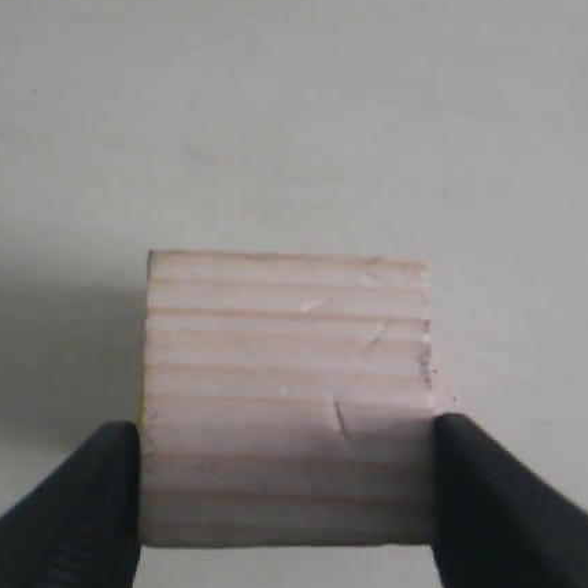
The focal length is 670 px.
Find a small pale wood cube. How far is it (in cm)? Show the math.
Position in the image: (288, 407)
Opposite edges: (143, 398), (431, 398)
Apparent size = 431 - 143 = 288 px
Actual size ≈ 4.6 cm
Depth = focal length × actual size / apparent size = 670 × 4.6 / 288 = 10.7 cm
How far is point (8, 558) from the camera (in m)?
0.076
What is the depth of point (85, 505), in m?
0.089
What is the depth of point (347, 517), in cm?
10.3
